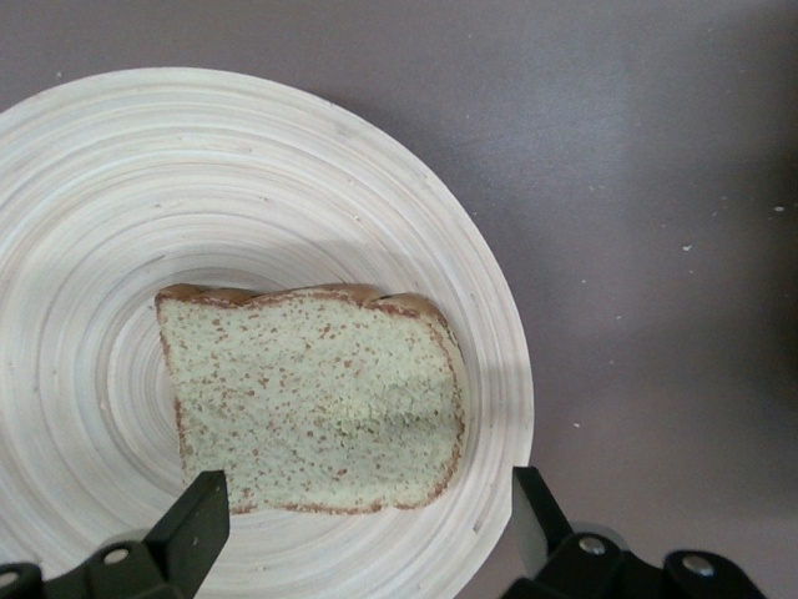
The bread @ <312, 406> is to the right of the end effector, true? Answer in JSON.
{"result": false}

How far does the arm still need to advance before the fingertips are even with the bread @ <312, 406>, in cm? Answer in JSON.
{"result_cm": 6.8}

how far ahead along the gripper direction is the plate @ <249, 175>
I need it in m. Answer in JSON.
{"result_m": 0.062}

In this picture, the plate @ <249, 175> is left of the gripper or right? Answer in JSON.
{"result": "left"}

